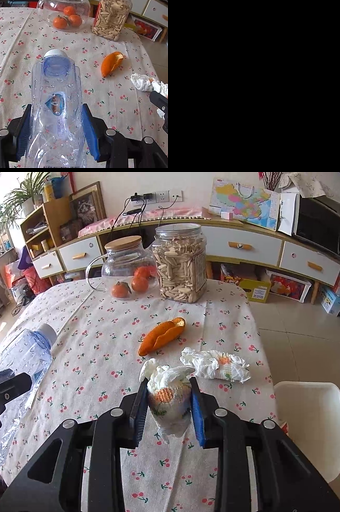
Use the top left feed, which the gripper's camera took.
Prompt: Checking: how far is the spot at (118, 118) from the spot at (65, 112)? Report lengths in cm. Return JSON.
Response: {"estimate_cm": 17.2}

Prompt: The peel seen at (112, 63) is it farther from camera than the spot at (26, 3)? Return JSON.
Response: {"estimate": false}

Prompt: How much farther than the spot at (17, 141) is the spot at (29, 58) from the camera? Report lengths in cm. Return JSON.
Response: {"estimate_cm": 19.7}

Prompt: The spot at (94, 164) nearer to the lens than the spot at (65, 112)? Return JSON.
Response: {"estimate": false}

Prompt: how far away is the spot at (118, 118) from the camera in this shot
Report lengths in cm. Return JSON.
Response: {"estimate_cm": 24.5}

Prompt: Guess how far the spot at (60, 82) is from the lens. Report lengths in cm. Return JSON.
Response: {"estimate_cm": 11.3}

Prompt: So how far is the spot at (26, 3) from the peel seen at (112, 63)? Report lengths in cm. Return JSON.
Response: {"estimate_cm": 83.6}

